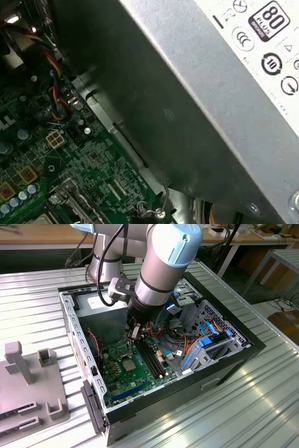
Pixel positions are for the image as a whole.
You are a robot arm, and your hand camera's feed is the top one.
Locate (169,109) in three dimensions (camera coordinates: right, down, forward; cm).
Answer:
(0.7, -0.1, 10.2)

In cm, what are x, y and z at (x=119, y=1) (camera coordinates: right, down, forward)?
(-0.9, -3.0, 8.2)

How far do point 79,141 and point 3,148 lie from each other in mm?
52

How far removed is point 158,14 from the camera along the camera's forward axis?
0.083 m

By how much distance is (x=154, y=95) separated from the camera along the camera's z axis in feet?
0.351

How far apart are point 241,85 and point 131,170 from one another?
0.476 ft

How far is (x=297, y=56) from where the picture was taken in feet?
0.294

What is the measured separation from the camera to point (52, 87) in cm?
19.8

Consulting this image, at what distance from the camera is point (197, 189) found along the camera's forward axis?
0.141 m

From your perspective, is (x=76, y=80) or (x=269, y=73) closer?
(x=269, y=73)

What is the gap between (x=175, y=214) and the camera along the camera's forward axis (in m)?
0.225

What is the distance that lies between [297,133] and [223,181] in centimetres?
3.0

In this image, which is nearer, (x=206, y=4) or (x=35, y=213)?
(x=206, y=4)

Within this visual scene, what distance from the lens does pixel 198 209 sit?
21.3 cm

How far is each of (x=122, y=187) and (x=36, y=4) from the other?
0.445 ft

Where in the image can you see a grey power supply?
(204, 82)

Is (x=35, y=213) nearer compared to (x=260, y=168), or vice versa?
(x=260, y=168)

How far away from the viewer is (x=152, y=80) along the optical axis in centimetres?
9.9
